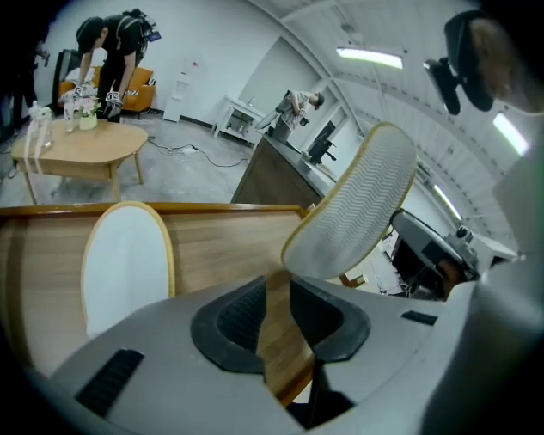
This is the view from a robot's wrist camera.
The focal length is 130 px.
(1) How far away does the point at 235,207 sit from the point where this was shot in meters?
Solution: around 0.226 metres
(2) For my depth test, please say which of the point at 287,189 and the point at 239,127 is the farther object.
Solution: the point at 239,127
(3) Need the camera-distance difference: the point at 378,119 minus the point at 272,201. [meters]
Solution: around 1.997 metres
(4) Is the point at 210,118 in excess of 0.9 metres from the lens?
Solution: yes
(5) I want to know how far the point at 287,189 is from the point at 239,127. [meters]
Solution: around 2.686 metres
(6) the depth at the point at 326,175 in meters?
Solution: around 0.909 metres
